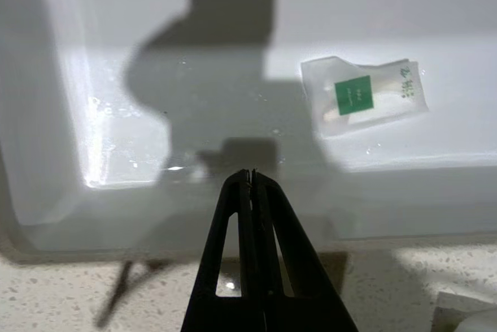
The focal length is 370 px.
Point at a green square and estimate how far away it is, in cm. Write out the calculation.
Location: (353, 90)
Edge pixels: (336, 98), (371, 92)
Apparent span = sqrt((371 - 336)^2 + (98 - 92)^2) = 36 px
Real span: about 2.9 cm
Distance = focal length * real span / apparent span = 370 * 2.9 / 36 = 29.8 cm
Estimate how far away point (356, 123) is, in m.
0.325
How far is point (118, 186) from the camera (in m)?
0.335
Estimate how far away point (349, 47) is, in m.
0.311
